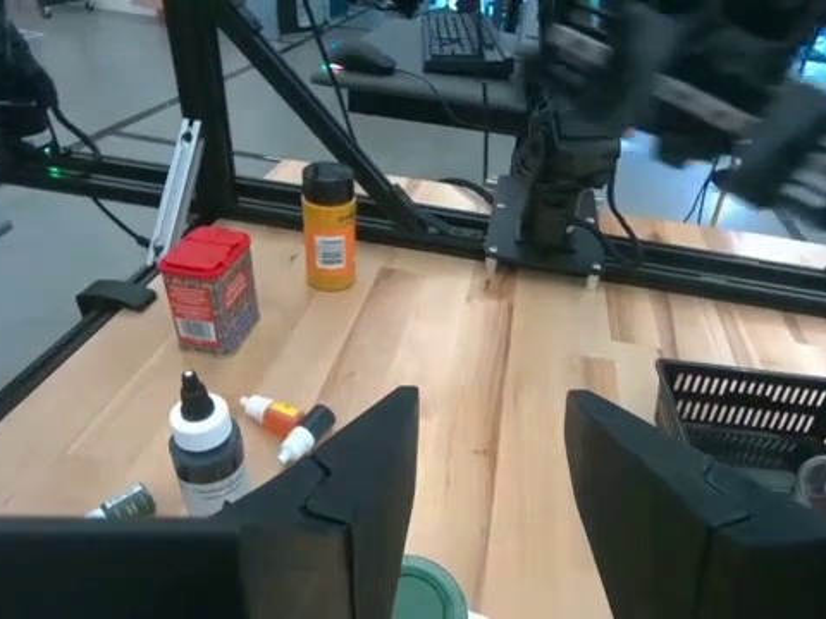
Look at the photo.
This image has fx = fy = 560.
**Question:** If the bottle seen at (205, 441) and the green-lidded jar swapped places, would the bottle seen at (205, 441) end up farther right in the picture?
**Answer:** Yes

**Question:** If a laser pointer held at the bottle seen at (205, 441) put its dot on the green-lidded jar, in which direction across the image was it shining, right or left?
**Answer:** Right

